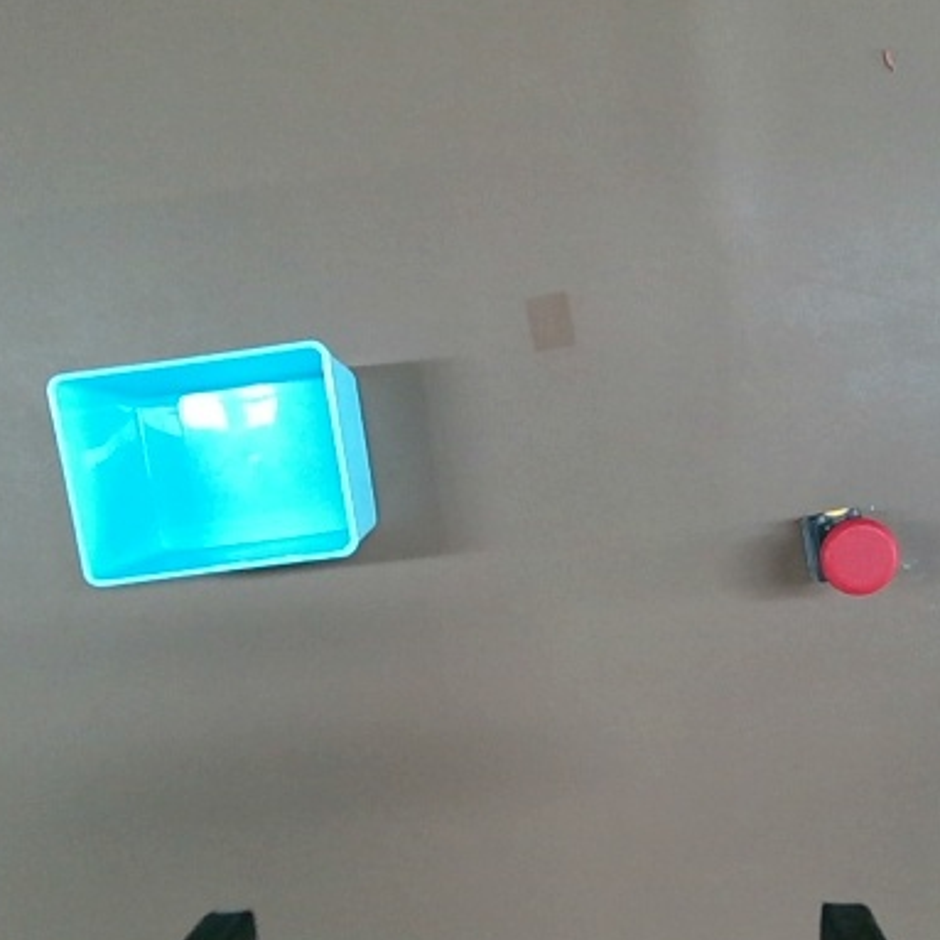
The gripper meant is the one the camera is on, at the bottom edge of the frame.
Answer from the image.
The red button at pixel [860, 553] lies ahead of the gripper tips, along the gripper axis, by 31 cm.
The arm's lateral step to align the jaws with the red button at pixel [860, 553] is 14 cm right.
